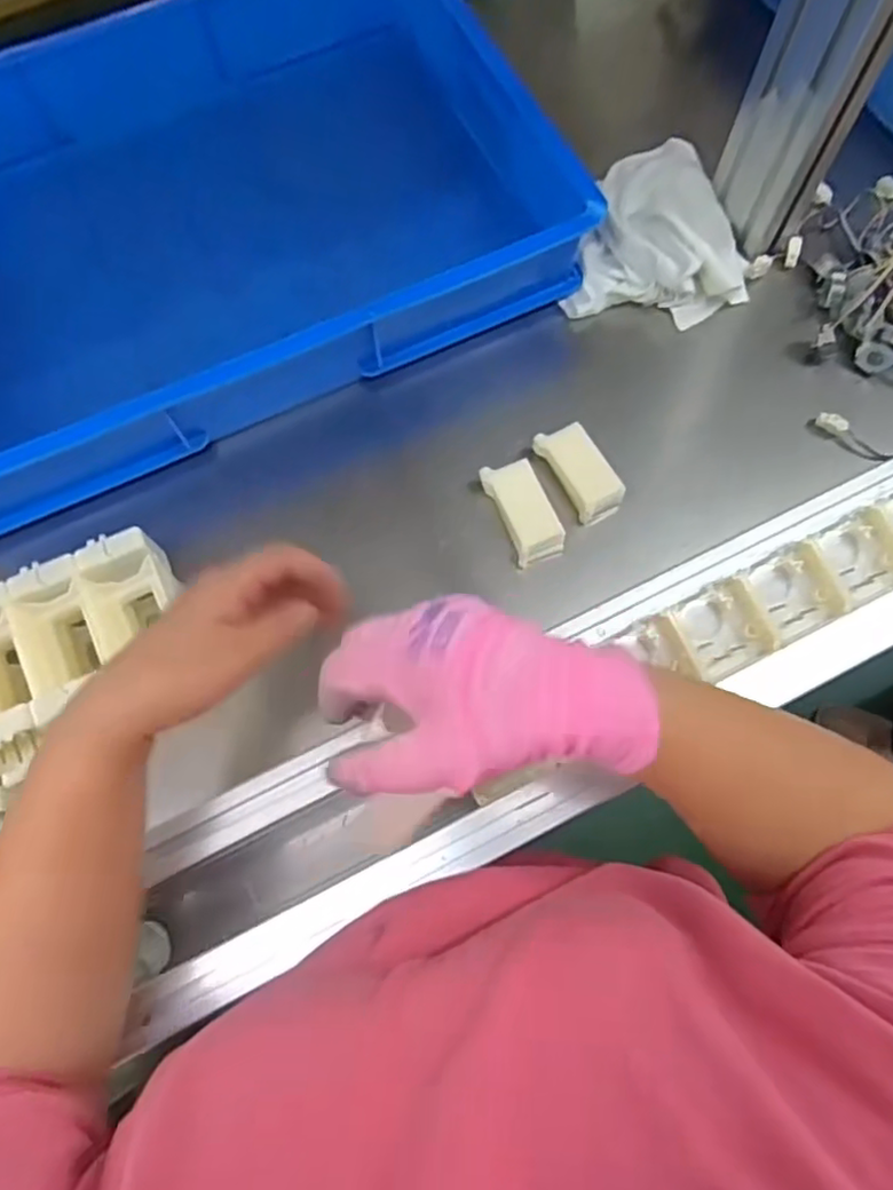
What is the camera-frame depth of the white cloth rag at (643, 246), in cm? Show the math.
Edges: (679, 139), (679, 331)
Physical size across the line of sight ≈ 17.4 cm
Apparent size = 331 − 139 = 192 px
Focal length ≈ 730 px
Distance from the camera = focal length × physical size / apparent size = 730 × 17.4 / 192 = 66.2 cm
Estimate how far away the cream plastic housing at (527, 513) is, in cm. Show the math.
Edges: (503, 466), (546, 559)
Physical size across the line of sight ≈ 8.3 cm
Apparent size = √((546 − 503)² + (559 − 466)²) = 102 px
Distance from the camera = focal length × physical size / apparent size = 730 × 8.3 / 102 = 59.4 cm
